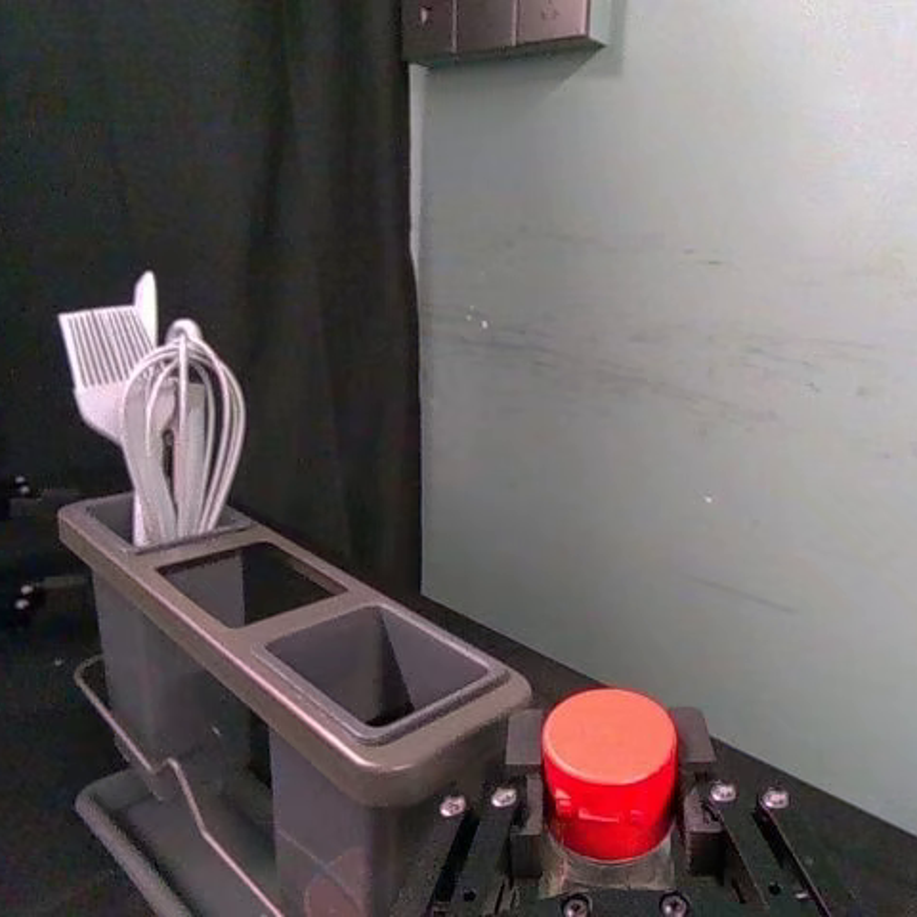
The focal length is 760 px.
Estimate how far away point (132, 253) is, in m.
0.79
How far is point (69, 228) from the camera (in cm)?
75.2
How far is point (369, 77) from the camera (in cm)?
86.0
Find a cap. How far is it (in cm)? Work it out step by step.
Position in the image: (608, 740)
Edges: (609, 690), (609, 860)
Span in the image = 860 - 690 = 170 px
Actual span ≈ 2.9 cm
Depth = focal length × actual span / span in the image = 760 × 2.9 / 170 = 13.0 cm
